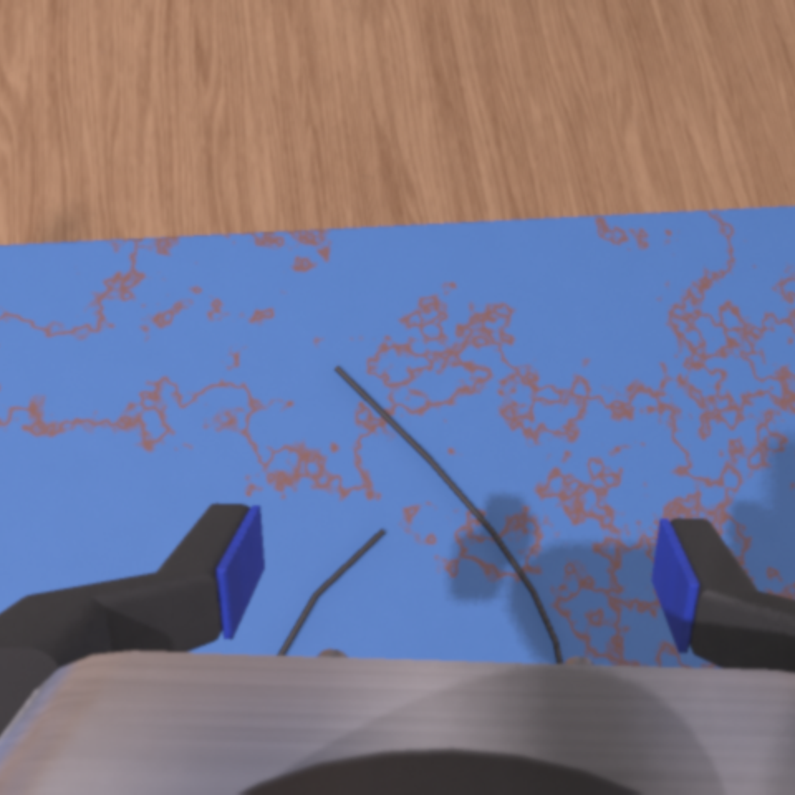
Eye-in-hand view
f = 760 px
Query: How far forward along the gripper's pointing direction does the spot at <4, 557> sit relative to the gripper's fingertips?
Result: 0.121 m
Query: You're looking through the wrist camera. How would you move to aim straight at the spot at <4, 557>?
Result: left 0.184 m, down 0.082 m
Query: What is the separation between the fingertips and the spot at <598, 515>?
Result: 0.204 m
